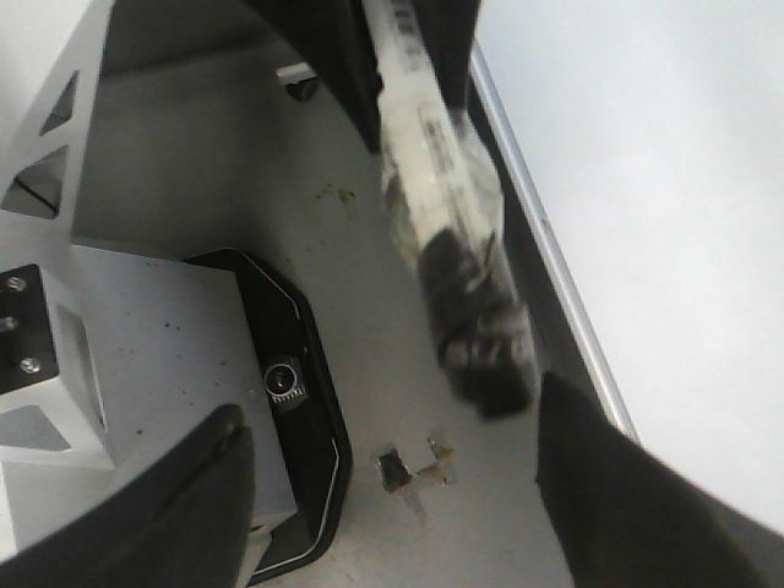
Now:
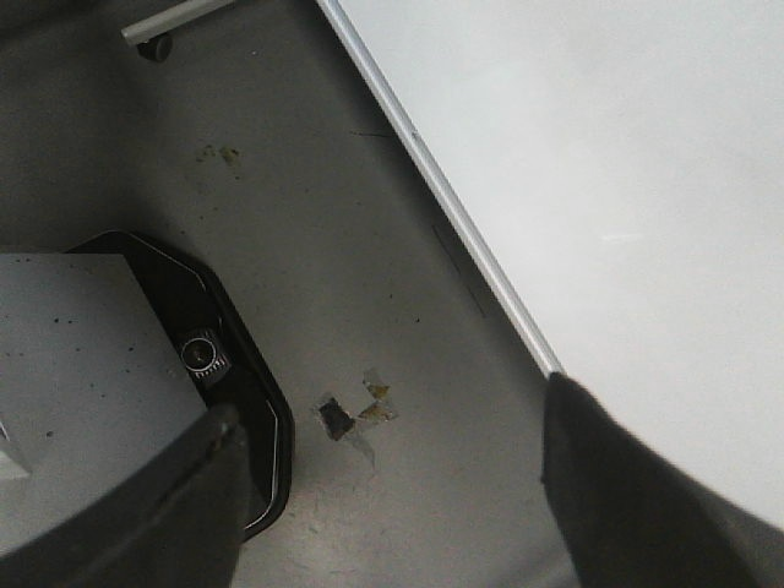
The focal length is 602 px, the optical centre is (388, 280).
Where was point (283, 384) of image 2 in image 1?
[351, 424]
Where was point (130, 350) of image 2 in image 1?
[222, 365]
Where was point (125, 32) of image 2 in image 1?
[279, 72]
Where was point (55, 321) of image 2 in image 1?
[166, 326]
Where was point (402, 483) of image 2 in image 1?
[447, 553]
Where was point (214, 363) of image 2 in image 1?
[293, 391]
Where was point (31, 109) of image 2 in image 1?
[183, 126]
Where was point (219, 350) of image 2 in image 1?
[299, 380]
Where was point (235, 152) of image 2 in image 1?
[352, 195]
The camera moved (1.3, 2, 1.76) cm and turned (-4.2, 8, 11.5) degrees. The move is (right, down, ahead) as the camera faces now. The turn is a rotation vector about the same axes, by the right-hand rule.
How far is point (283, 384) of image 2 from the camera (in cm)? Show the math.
Same point in image 1: (351, 424)
Lens distortion: small
With the camera's turn undone = (351, 424) rotated by (4.2, -8, -11.5) degrees = (292, 393)
Disparity in x = 292 - 283 = 9 px, too small to triangulate
Estimated depth ≈ 104.0 cm
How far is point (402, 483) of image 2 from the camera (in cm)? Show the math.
Same point in image 1: (447, 553)
Lens distortion: small
With the camera's turn undone = (447, 553) rotated by (4.2, -8, -11.5) degrees = (410, 491)
Disparity in x = 410 - 402 = 8 px, too small to triangulate
Estimated depth ≈ 102.8 cm
